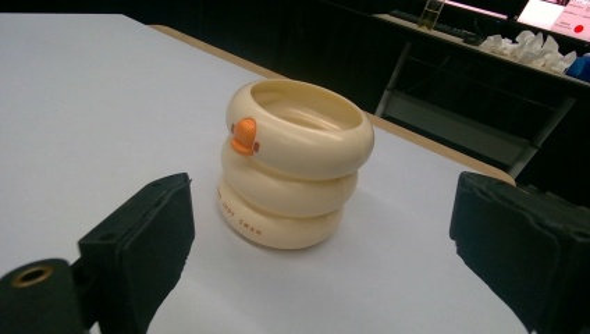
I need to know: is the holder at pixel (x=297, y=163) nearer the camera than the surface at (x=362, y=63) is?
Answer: yes
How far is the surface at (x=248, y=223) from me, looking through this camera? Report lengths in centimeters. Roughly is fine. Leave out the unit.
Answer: 21
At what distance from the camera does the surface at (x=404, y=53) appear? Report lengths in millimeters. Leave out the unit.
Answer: 1593
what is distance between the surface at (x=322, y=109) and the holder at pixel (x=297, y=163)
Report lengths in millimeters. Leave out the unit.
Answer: 89
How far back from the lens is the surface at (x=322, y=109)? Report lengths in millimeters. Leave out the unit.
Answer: 249
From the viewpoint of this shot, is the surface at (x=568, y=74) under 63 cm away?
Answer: no
